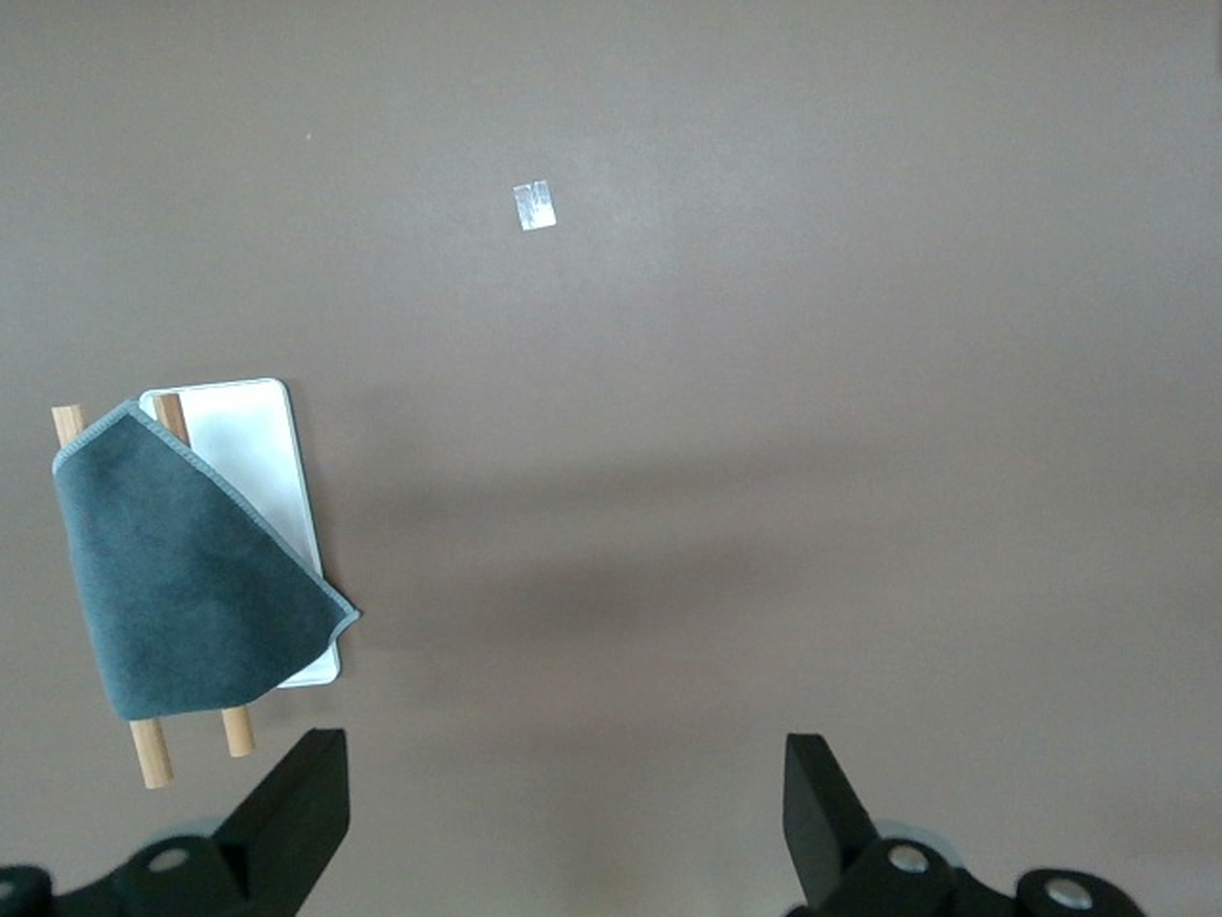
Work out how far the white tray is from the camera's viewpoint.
54.9 cm

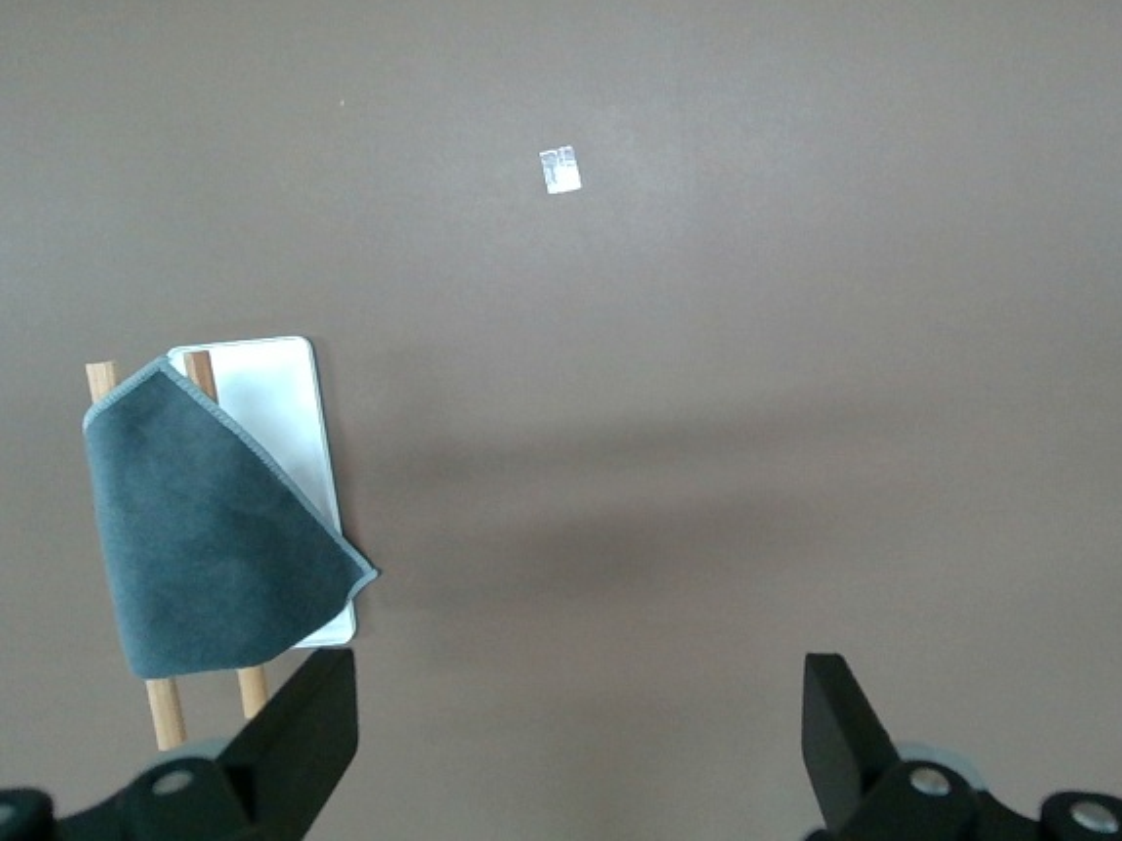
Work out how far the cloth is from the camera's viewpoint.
46.9 cm

